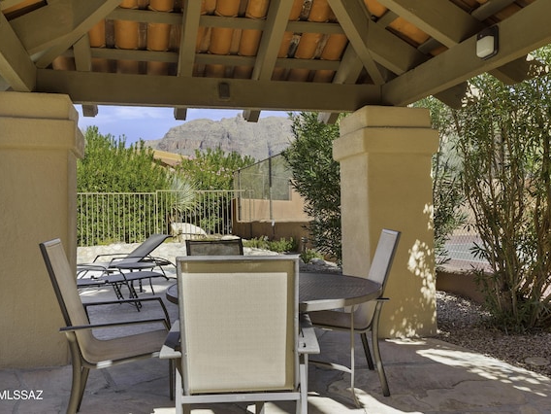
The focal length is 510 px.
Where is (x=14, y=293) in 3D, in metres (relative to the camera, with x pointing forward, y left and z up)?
(3.79, 1.96, -0.64)

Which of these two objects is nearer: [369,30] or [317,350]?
[317,350]

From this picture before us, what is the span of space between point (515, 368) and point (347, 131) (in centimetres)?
249

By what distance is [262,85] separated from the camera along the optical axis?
464 centimetres

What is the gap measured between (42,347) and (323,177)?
4457mm

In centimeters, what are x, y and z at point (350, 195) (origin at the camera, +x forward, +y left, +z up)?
(494, -73, 11)

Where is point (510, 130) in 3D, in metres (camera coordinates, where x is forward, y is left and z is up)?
(4.56, -2.10, 0.68)

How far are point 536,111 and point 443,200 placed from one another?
8.74ft

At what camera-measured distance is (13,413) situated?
2.87 meters

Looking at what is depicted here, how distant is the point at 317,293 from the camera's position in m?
2.98

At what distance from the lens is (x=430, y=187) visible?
15.6 feet

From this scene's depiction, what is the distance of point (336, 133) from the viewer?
7286 mm

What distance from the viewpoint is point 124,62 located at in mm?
4677

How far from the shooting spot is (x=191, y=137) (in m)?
67.5

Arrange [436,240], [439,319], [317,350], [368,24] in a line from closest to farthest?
[317,350] → [368,24] → [439,319] → [436,240]

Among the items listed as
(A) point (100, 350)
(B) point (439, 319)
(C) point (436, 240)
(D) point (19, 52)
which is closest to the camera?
(A) point (100, 350)

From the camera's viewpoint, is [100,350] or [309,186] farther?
[309,186]

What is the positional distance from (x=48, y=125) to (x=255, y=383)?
2.78 metres

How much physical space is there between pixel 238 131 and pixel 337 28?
64335 millimetres

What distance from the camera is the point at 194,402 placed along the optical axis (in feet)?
6.69

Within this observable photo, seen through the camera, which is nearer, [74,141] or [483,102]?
[74,141]

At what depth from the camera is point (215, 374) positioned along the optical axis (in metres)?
2.05

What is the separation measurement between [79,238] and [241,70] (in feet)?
29.5
